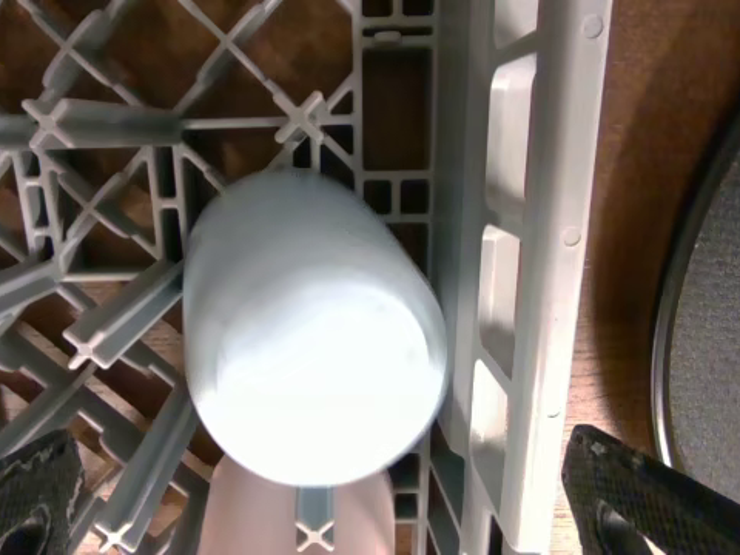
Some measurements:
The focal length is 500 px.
The depth at the point at (201, 470) is 221 mm.
From the look of it, the point at (537, 199) is 106 mm from the camera.
The distance between the lens and the point at (99, 341) is 112 mm.
